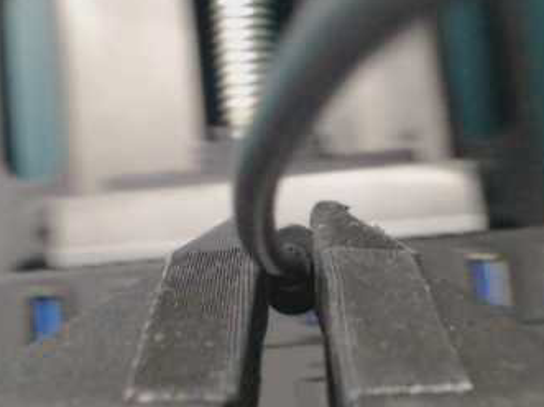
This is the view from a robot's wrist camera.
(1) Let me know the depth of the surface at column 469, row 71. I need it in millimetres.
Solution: 320 mm
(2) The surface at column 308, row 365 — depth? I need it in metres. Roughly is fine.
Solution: 0.25 m
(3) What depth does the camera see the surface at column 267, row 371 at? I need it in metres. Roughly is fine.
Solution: 0.25 m
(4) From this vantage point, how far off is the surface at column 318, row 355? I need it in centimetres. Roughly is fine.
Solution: 25 cm
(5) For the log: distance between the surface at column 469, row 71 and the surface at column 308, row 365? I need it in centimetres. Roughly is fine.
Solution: 12 cm
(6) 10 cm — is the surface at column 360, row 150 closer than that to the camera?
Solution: No
